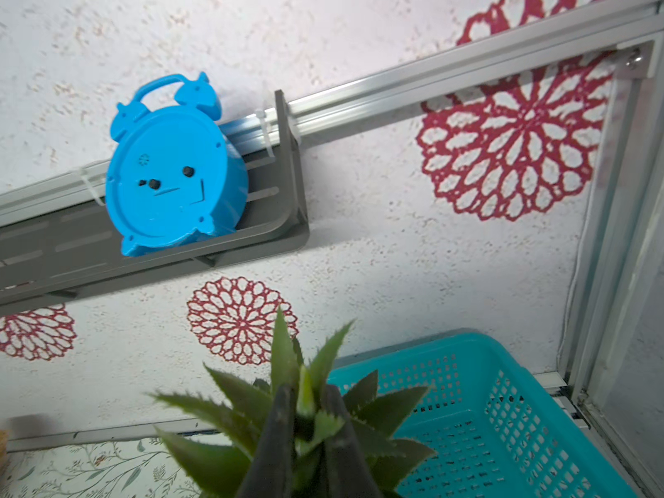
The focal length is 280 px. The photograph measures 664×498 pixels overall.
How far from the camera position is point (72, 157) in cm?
28.8

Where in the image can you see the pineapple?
[240, 400]

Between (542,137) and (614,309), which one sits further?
(614,309)

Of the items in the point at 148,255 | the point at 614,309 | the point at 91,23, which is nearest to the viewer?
the point at 148,255

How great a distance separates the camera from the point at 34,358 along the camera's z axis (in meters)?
0.451

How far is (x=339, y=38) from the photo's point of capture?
0.248 m

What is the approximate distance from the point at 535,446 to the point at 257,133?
0.427m

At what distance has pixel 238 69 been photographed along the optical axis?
0.254m

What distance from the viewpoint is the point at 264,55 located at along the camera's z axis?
0.250 metres

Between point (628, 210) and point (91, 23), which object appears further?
point (628, 210)

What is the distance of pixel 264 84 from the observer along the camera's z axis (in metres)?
0.262

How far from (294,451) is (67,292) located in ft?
0.970

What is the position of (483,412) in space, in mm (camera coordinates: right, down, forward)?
(205, 210, 407)

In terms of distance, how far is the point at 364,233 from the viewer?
0.347 meters

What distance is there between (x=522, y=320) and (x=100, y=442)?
76.5 centimetres

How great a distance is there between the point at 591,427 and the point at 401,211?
1.223 feet

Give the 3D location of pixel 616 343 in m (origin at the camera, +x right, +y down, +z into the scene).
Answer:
(0.342, 0.107, 0.372)

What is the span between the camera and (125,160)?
0.692 feet
